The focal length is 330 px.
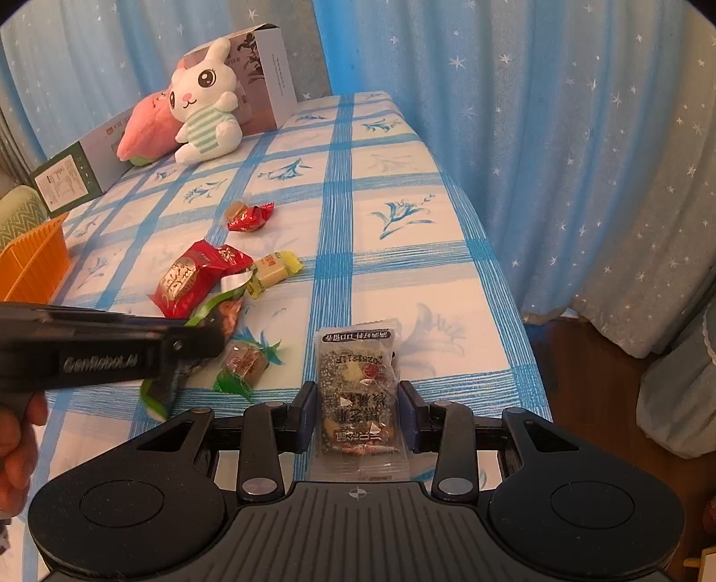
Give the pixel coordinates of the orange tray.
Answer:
[34, 264]

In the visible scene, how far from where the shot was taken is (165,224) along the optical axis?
0.34 m

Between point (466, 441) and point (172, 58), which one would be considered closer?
point (466, 441)

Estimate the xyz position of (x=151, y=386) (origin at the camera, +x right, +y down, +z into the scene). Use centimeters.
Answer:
(-11.9, 4.4, 16.5)

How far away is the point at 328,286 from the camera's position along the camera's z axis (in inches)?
9.24

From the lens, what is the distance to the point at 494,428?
8.6 centimetres

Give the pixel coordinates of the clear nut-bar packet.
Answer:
[358, 385]

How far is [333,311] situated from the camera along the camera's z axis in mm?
219

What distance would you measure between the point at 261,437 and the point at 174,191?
0.43 metres

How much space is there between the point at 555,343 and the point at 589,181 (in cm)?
58.9

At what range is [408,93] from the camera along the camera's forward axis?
0.58 metres

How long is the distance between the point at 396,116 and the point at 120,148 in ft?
1.57

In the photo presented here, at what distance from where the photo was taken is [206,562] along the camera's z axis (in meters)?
0.04

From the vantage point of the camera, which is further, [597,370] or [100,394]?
[597,370]

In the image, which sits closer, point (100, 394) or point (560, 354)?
point (100, 394)

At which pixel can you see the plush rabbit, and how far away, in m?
[204, 103], 0.374 m

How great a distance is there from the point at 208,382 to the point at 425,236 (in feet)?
0.62

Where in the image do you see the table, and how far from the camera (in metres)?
(403, 251), 0.247 metres

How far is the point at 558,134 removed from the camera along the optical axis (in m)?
0.56

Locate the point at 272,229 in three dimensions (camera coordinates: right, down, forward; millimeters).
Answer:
(-75, -73, 290)

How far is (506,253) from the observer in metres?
0.83
